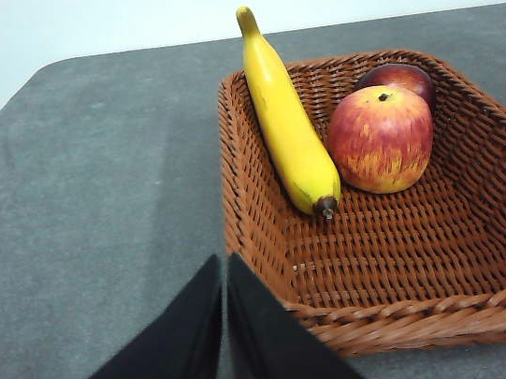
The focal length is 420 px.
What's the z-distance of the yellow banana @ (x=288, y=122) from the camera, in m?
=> It's about 0.322 meters away.
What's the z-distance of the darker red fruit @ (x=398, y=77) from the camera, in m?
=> It's about 0.328 meters away.
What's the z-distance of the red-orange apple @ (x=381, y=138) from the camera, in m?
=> It's about 0.277 meters away.
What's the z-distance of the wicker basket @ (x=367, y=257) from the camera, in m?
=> It's about 0.264 meters away.
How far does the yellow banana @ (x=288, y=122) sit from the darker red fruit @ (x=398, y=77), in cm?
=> Roughly 9.2 centimeters.
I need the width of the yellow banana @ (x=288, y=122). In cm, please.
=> I'd estimate 3.8 centimeters.
